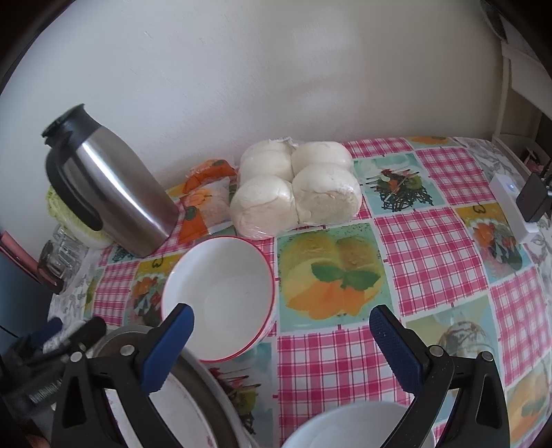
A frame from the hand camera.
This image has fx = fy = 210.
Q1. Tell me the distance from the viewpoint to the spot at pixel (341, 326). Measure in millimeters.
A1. 183 millimeters

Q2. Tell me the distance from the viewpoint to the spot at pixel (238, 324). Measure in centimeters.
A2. 20.6 centimeters

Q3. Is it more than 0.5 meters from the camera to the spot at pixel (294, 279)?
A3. No

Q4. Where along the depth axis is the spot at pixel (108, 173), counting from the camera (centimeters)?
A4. 20.3 centimeters

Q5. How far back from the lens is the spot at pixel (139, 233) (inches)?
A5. 11.0 inches

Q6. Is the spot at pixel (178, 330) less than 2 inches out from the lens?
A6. No

